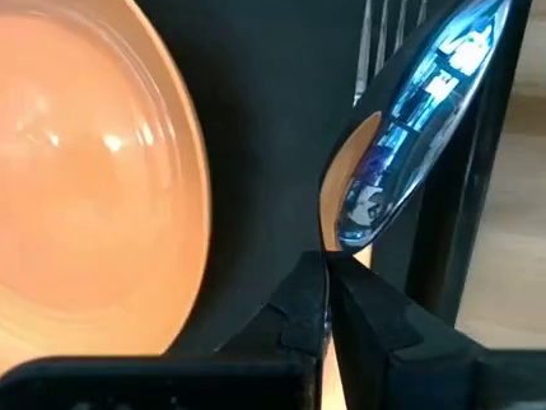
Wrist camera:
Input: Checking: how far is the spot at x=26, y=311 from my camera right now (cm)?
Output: 26.8 cm
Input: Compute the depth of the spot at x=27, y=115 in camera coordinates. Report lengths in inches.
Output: 9.3 in
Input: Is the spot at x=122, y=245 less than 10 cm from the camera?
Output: No
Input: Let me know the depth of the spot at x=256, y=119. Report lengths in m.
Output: 0.197 m
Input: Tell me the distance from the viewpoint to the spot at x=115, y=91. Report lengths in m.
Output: 0.212 m
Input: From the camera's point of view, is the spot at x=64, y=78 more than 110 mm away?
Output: Yes
